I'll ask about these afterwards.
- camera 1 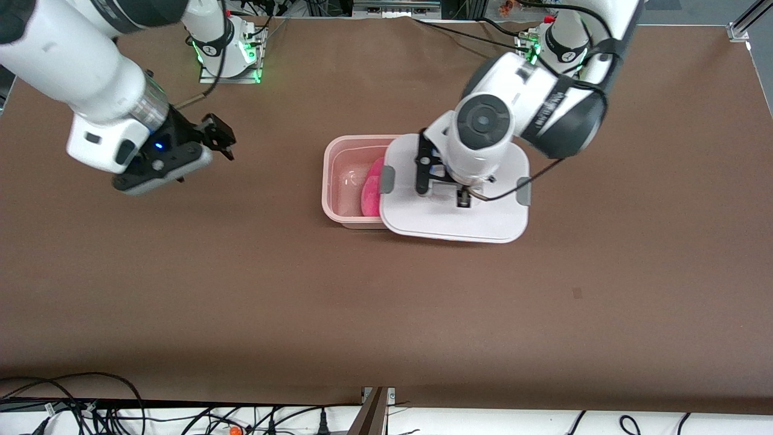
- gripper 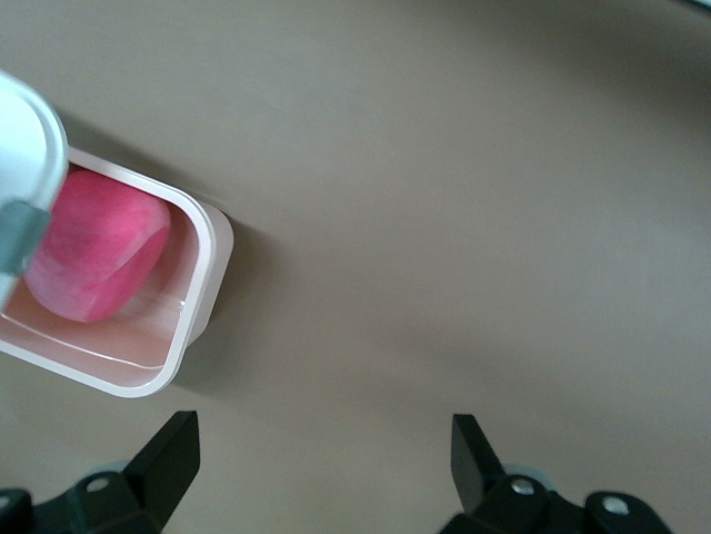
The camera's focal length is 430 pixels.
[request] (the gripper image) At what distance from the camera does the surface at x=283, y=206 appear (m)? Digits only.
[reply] 0.568
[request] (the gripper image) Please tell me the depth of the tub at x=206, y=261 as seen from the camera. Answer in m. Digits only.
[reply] 0.433
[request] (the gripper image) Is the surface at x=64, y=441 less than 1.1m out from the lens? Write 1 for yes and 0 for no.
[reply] 1
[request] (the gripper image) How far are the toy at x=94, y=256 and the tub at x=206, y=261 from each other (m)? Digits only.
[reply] 0.133
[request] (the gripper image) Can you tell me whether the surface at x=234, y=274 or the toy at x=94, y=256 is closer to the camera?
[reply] toy at x=94, y=256
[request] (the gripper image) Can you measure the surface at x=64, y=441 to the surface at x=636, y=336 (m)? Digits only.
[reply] 0.821
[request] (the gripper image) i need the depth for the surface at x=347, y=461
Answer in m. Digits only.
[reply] 0.607
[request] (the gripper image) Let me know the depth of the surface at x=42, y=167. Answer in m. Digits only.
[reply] 0.385
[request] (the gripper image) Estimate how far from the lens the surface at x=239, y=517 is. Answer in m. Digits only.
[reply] 0.630
